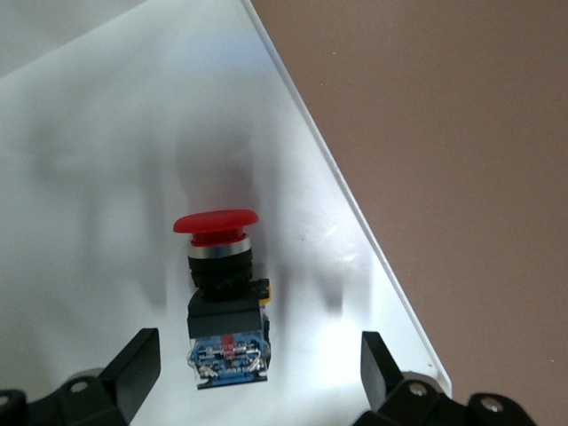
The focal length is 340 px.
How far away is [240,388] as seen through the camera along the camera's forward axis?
0.192 m

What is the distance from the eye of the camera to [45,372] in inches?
7.40

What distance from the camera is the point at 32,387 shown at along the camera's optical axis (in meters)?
0.188

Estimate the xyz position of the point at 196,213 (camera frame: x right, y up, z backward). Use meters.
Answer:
(-0.045, 0.000, -0.174)

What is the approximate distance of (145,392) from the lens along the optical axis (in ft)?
0.443

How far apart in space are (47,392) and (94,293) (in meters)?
0.063

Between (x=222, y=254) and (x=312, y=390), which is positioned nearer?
(x=222, y=254)

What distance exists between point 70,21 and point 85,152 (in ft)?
0.220

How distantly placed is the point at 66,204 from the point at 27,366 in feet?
0.303

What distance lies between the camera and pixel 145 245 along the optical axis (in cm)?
18.4

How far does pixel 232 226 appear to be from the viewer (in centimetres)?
15.4

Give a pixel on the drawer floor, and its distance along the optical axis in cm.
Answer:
[90, 177], 18.1 cm

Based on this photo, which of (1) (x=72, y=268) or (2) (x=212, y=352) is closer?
(2) (x=212, y=352)

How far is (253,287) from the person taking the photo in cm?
16.7

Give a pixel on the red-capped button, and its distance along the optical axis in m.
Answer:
(221, 293), 0.157 m

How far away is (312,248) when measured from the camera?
0.183m

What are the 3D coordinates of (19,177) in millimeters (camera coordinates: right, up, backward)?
(-140, 19, -179)

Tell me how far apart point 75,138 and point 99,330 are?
0.104m
